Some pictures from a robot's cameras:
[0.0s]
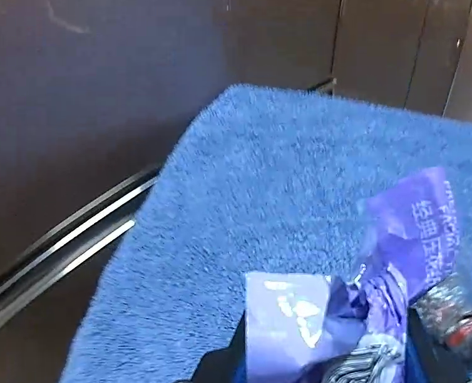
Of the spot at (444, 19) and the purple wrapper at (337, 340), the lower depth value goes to the purple wrapper at (337, 340).
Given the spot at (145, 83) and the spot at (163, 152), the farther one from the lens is the spot at (163, 152).
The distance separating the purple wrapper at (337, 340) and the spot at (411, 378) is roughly 2.2 cm.
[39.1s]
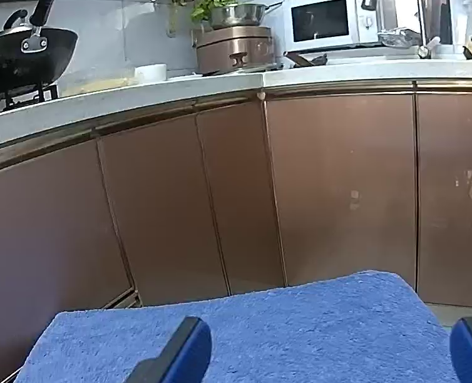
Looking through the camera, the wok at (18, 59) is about 68.6 cm away.
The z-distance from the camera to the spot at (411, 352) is 37.2 cm.
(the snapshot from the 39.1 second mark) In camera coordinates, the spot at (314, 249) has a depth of 118.4 cm.
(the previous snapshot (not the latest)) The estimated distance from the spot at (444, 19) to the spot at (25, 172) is 79.6 cm.
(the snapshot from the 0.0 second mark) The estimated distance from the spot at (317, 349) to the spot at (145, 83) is 28.2 cm.
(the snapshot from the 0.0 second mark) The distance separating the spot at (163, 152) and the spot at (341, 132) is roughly 16.8 cm.
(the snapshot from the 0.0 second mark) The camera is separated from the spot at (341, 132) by 31.7 cm.
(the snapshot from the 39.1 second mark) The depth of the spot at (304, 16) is 151.4 cm.
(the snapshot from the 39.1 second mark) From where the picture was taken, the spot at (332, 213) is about 111.3 cm away.
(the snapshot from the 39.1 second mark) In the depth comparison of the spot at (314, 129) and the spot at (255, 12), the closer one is the spot at (314, 129).
